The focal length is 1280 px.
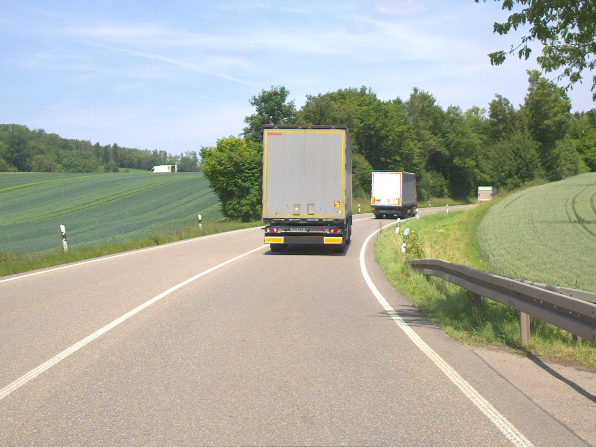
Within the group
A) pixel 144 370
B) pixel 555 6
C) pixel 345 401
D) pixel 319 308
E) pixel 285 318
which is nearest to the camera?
pixel 345 401

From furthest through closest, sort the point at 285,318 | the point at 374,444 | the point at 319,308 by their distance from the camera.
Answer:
the point at 319,308, the point at 285,318, the point at 374,444

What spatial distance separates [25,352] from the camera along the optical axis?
1299 cm

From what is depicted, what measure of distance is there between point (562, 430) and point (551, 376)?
3013 mm

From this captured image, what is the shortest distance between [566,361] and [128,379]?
4.40m

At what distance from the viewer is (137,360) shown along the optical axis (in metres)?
12.4

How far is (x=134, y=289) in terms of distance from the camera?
2297cm

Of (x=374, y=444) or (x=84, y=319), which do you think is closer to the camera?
(x=374, y=444)

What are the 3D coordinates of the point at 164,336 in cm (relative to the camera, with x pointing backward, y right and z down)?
(-1474, -155, 130)

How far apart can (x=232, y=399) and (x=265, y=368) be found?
6.87 ft

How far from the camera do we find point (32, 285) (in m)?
24.3

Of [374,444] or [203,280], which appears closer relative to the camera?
[374,444]

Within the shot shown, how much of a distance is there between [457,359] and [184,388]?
3.46m

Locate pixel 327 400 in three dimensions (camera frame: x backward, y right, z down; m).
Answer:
(-10.02, 0.23, 1.38)

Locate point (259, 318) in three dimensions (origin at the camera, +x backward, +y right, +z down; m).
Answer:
(-17.32, -0.52, 1.28)

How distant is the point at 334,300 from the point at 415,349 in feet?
22.9

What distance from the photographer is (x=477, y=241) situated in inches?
3093

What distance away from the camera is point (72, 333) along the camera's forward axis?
49.4 ft

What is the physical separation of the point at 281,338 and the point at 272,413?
5515mm

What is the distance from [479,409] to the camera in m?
9.64

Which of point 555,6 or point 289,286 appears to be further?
point 289,286

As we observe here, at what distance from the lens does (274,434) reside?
8.49 meters

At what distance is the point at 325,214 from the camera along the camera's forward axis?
38.0 m
